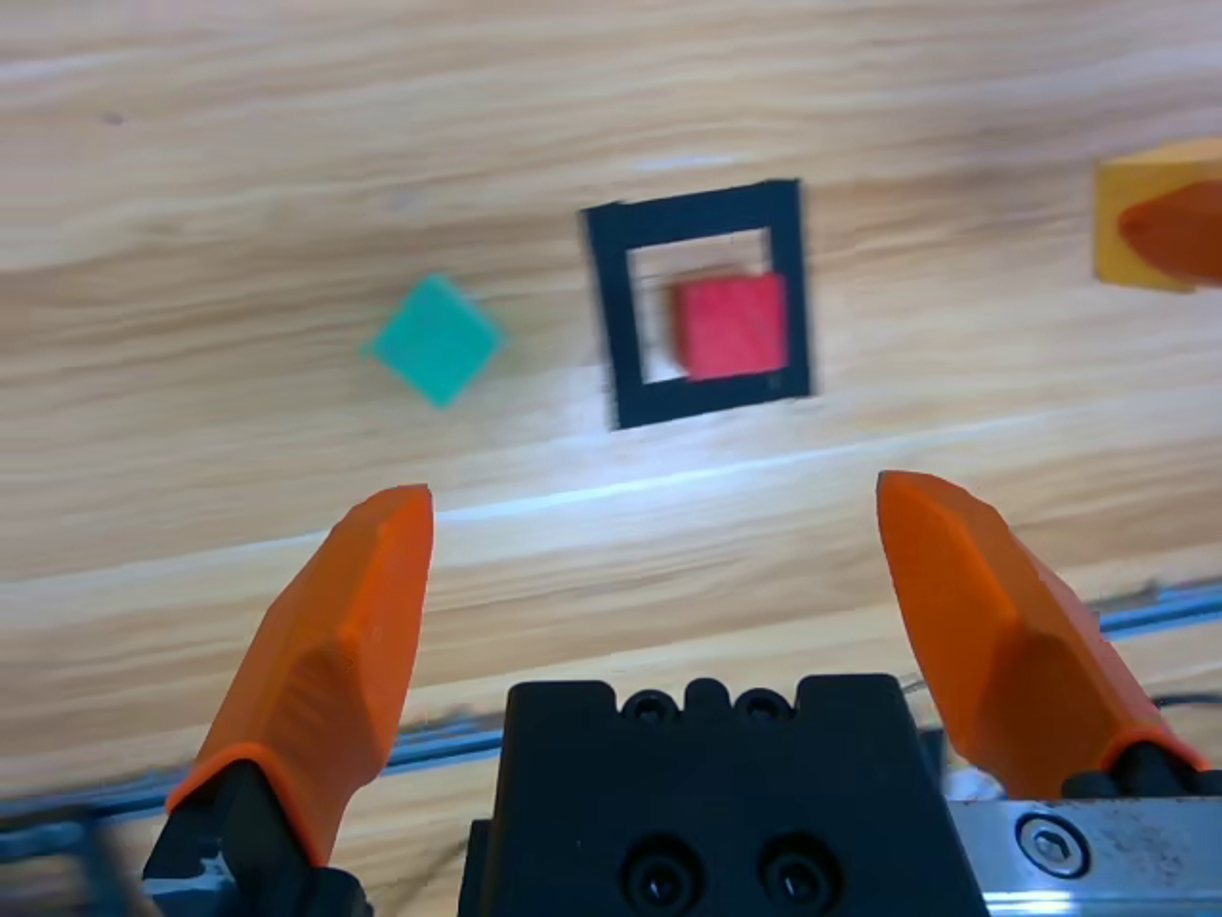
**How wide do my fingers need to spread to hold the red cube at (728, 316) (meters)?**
0.046

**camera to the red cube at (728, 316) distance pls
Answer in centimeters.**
31.6

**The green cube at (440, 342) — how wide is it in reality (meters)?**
0.039

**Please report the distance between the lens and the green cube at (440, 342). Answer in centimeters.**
30.6

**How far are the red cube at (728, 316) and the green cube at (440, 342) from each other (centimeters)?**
12.0

